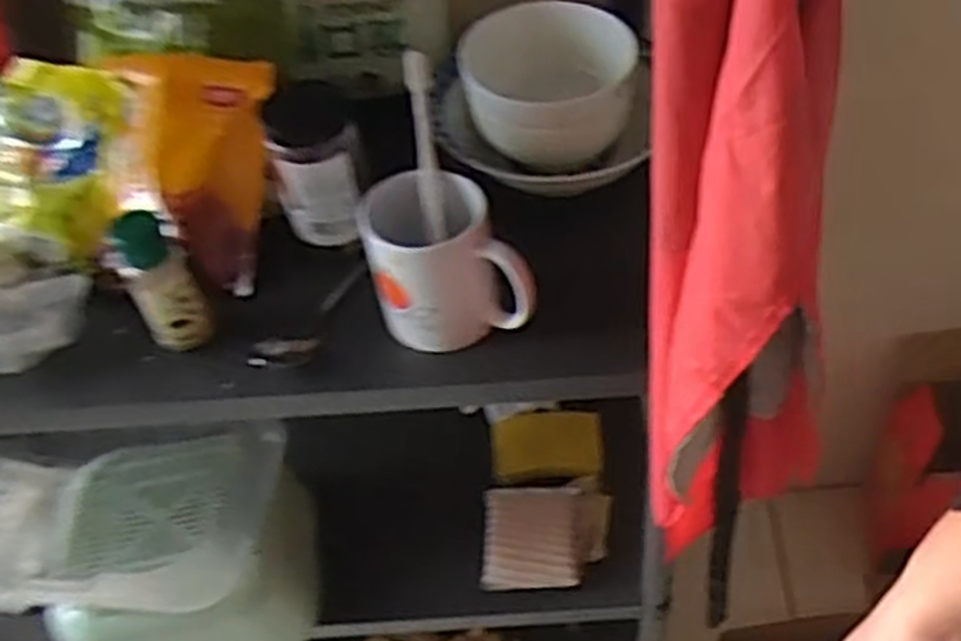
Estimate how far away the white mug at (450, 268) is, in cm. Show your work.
Endpoints: (406, 171), (466, 350)
Actual size ≈ 13.4 cm
Apparent size = √((466 - 406)² + (350 - 171)²) = 189 px
Focal length ≈ 980 px
Distance = focal length · actual size / apparent size = 980 · 13.4 / 189 = 69.5 cm
